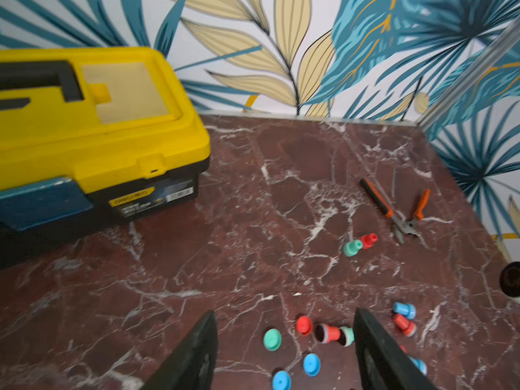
(1) Going by the picture from the wrist, should the gripper shift up or shift down to point at the blue cap @ x=311, y=360?
Solution: In the picture, down.
(2) What 3D move, in the hand's own frame, puts the fingertips on the red cap @ x=305, y=324, in m?
Solution: Head 0.031 meters right, 0.261 meters down and 0.173 meters forward.
(3) how far forward must the claw go to be level with the blue cap @ x=311, y=360
Answer in m.
Solution: Around 0.135 meters forward.
(4) Should the TCP slide left or right to align with the blue cap @ x=311, y=360?
Solution: Right, that's it.
